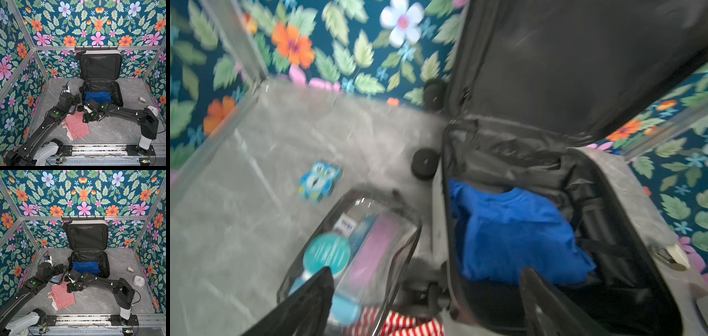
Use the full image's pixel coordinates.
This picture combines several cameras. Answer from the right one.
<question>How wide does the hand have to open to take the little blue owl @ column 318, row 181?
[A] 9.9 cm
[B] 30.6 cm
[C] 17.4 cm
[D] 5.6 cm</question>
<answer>D</answer>
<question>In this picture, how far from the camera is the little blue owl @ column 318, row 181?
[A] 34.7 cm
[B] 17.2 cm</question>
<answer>A</answer>
